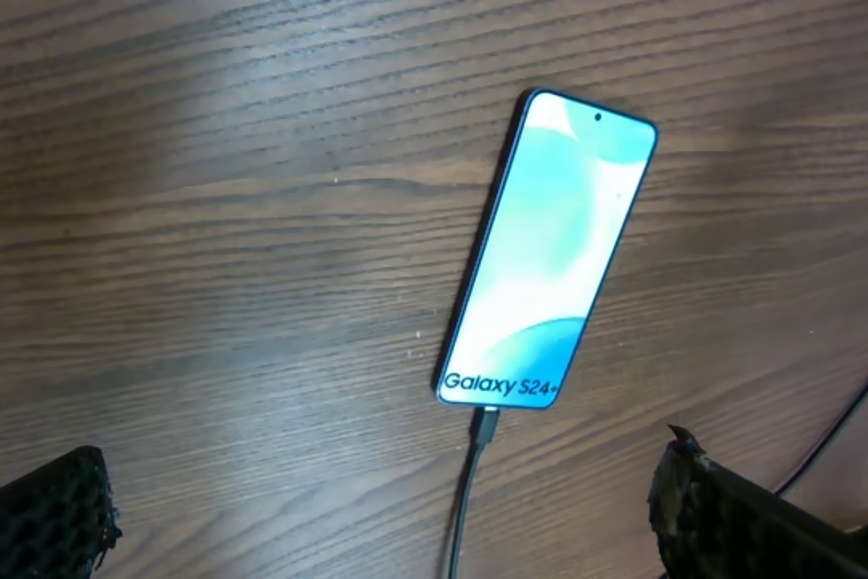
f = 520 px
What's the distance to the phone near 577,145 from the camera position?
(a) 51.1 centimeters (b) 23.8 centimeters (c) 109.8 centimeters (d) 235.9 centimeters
(b)
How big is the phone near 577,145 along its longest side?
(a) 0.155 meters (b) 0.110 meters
(a)
